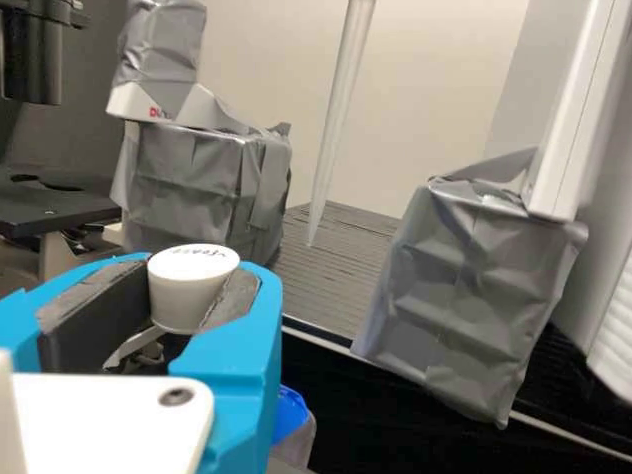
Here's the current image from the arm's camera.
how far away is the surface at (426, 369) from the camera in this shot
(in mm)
254 millimetres
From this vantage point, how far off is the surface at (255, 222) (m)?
0.343 metres
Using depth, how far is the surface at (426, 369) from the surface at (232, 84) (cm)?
93.7 centimetres
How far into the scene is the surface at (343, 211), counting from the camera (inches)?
30.2 inches
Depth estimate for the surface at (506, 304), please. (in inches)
9.0 inches
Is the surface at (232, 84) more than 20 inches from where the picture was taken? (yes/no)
yes
